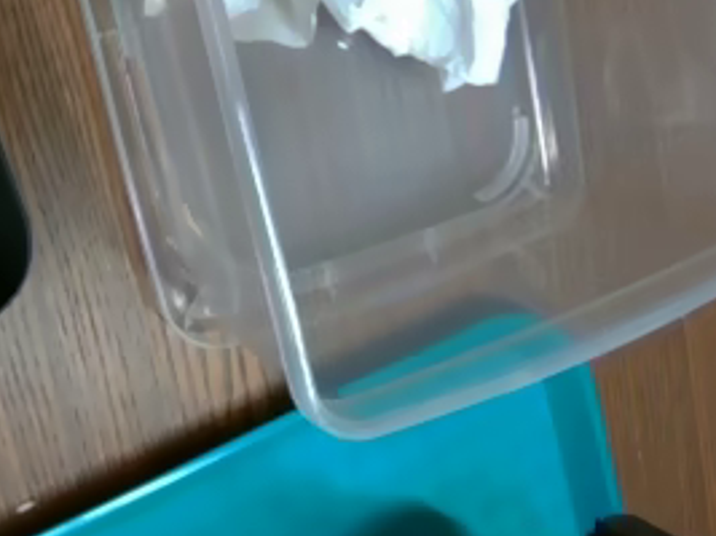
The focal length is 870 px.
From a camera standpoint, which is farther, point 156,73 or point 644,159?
point 644,159

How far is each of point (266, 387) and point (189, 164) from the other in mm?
93

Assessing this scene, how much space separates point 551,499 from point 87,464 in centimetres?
21.6

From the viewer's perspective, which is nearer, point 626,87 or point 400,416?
point 400,416

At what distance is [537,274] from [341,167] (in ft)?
0.336

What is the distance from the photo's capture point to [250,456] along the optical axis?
13.24 inches

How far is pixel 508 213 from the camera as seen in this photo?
381 mm

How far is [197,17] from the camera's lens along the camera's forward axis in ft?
0.681

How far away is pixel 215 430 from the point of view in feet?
1.083

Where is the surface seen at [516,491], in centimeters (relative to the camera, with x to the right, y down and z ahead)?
(6.6, 9.8, 40.8)

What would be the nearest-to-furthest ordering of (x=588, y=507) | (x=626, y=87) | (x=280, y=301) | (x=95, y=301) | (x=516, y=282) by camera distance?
(x=280, y=301)
(x=95, y=301)
(x=626, y=87)
(x=516, y=282)
(x=588, y=507)

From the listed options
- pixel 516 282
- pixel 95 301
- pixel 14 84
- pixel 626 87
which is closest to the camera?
pixel 14 84

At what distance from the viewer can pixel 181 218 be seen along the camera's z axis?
1.013 ft

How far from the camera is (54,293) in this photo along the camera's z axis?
289 mm

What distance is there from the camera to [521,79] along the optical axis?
37.4 centimetres

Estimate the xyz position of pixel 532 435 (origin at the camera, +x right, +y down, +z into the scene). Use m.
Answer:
(0.073, 0.073, 0.408)

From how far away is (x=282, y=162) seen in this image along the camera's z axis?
1.069ft

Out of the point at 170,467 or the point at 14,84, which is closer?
the point at 14,84

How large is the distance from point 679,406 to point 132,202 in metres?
0.293

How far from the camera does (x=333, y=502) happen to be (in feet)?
1.177

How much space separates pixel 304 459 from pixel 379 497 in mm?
41

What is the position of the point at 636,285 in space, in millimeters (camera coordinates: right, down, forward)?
(85, 5, 298)

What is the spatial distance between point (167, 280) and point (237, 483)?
85 millimetres
